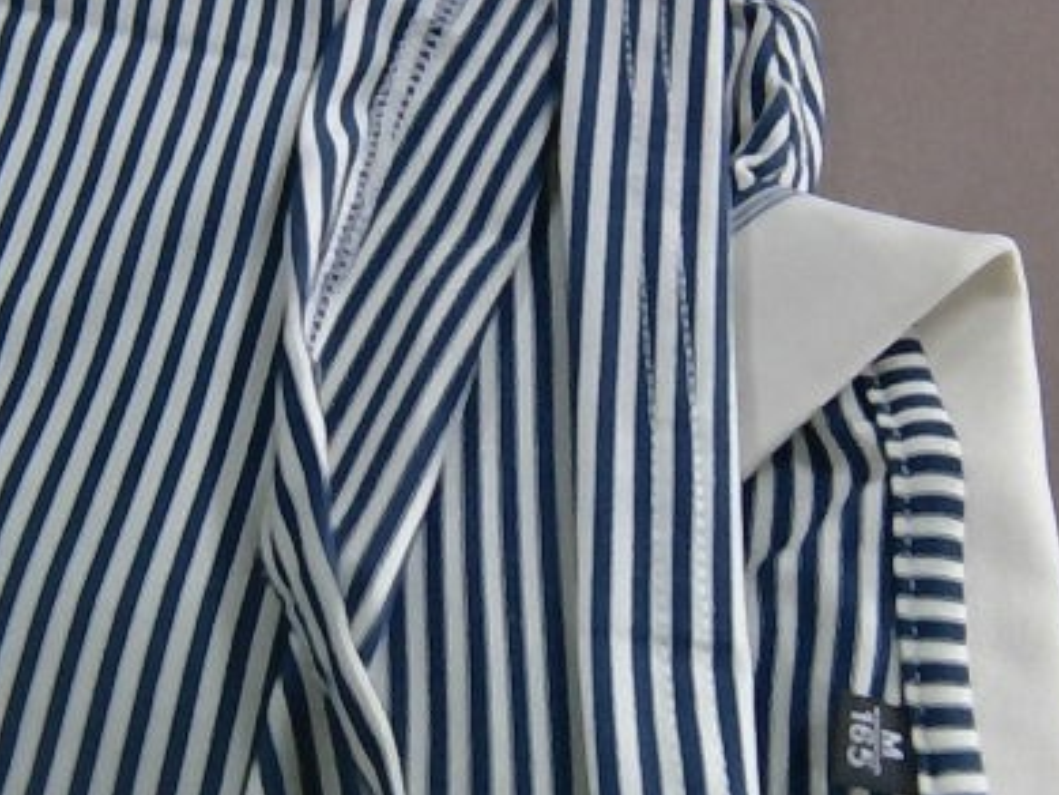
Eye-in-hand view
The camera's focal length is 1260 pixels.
The small dark label at 872,758 is approximately 0.5 inches in width.
